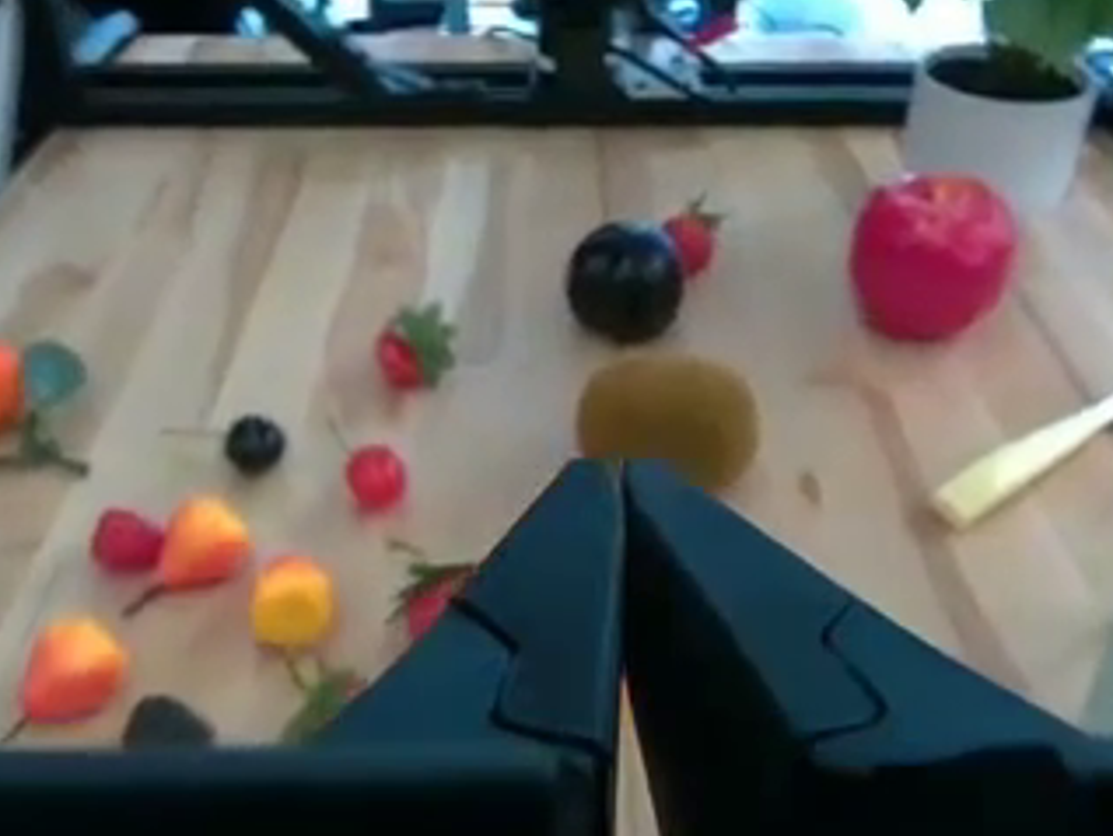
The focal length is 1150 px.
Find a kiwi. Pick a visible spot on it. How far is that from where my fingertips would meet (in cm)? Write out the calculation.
Where the fingertips would meet: at (639, 517), depth ~ 10.9 cm
Kiwi: at (663, 407), depth ~ 44.3 cm
Ahead = object depth - fingertip depth = 44.3 - 10.9 = 33.4 cm
Right of the fingertips ~ 4.2 cm
Down from the fingertips ~ 1.4 cm
Straight-line distance = sqrt(ahead**2 + right**2 + down**2) = sqrt(33.4**2 + 4.2**2 + 1.4**2) = 33.7 cm
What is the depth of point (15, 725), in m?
0.371
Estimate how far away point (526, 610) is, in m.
0.074
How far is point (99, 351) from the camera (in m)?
0.551
